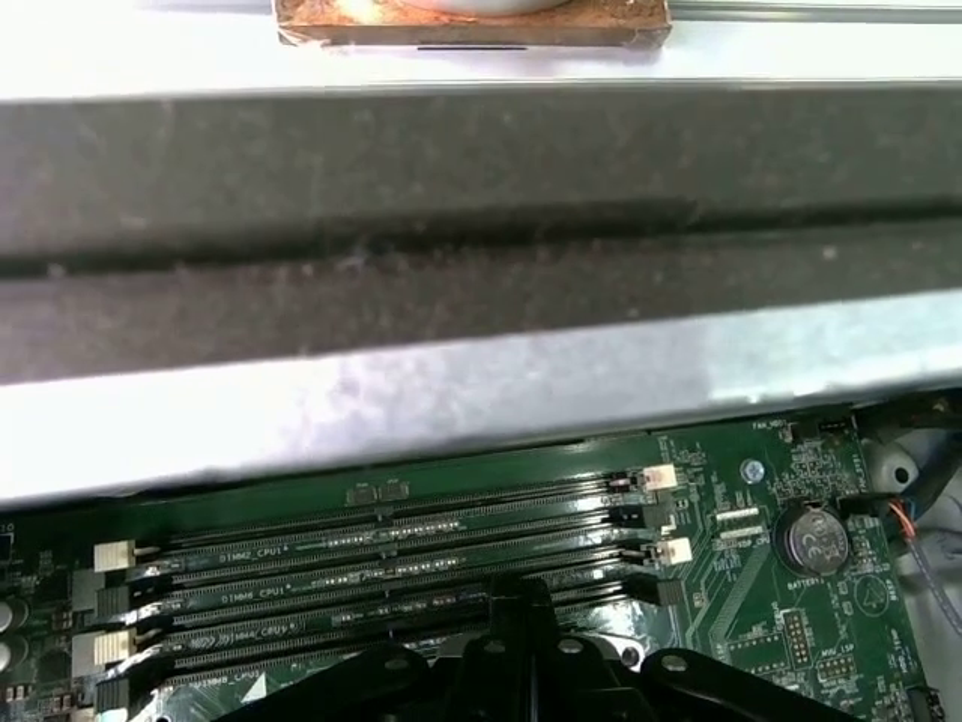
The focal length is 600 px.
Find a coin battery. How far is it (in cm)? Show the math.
Position in the image: (812, 533)
Edge pixels: (773, 539), (848, 539)
Apparent span = 848 - 773 = 75 px
Actual span ≈ 2.3 cm
Depth = focal length × actual span / apparent span = 600 × 2.3 / 75 = 18.4 cm
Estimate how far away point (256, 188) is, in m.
0.027
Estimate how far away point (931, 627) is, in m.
0.204
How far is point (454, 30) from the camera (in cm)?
22.8
